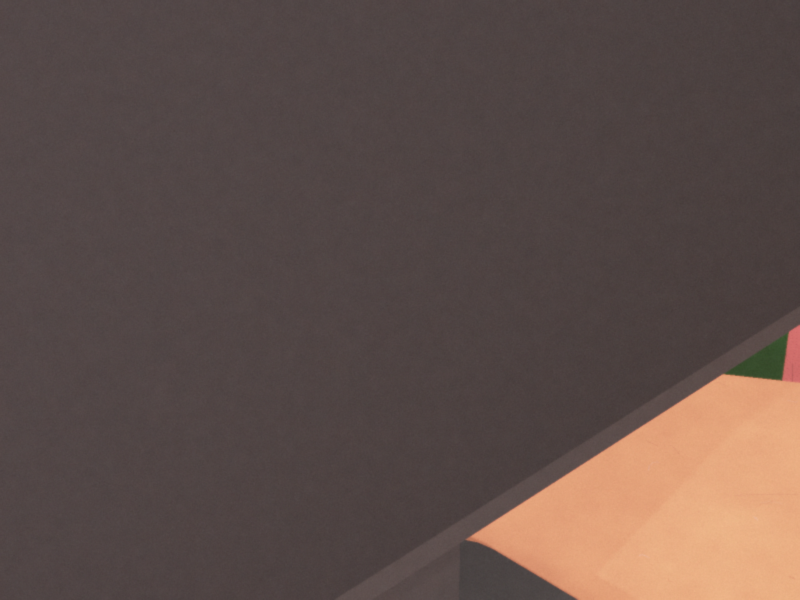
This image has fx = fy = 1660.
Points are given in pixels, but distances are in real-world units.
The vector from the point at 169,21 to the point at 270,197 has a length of 6.7 cm.
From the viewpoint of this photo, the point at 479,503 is 59.8 cm away.
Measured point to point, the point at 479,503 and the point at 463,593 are 12.5 cm apart.
